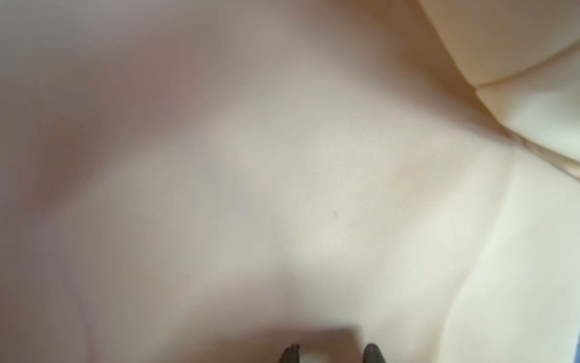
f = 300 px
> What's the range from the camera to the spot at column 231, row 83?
About 11.6 cm from the camera.
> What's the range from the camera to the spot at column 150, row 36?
About 12.0 cm from the camera.
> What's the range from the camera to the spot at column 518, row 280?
About 10.4 cm from the camera.
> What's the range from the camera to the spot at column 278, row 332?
About 9.9 cm from the camera.
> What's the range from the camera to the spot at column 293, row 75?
About 11.4 cm from the camera.
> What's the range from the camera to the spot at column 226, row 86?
About 11.5 cm from the camera.
